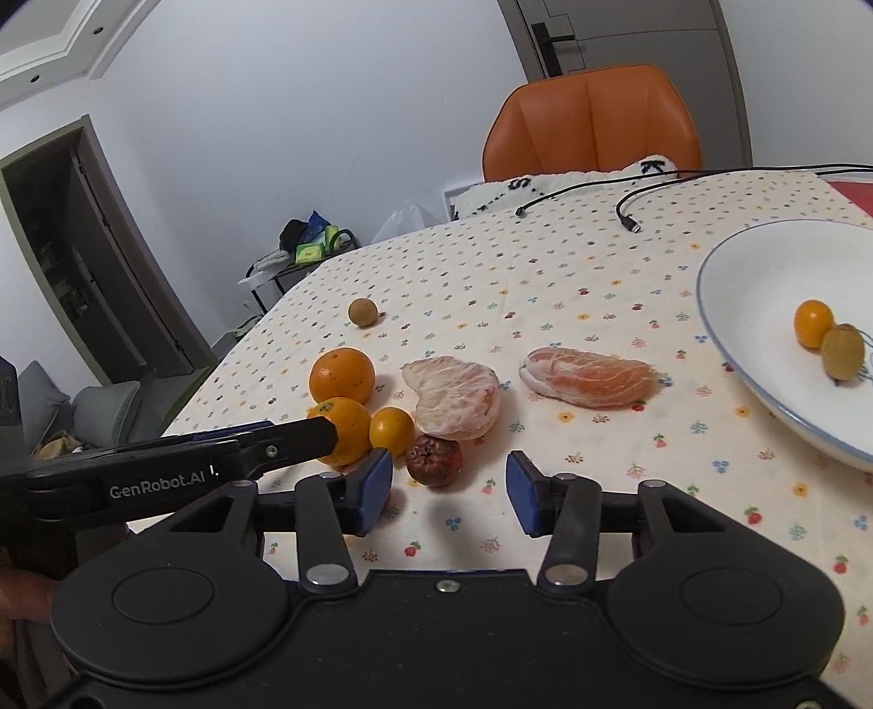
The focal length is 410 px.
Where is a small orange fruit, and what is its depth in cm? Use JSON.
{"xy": [341, 372], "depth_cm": 24.3}
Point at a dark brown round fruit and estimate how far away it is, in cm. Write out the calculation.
Position in the image: (435, 461)
Edge pixels: (406, 456), (460, 468)
Apparent size = sqrt((460 - 406)^2 + (468 - 456)^2) = 55 px
Real size: about 2.5 cm
Depth = focal length * real size / apparent size = 410 * 2.5 / 55 = 18.6 cm
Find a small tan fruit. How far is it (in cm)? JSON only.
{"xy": [362, 311], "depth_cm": 34.6}
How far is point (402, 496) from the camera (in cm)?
18.9
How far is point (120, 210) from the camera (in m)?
1.858
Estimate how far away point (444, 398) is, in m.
0.194
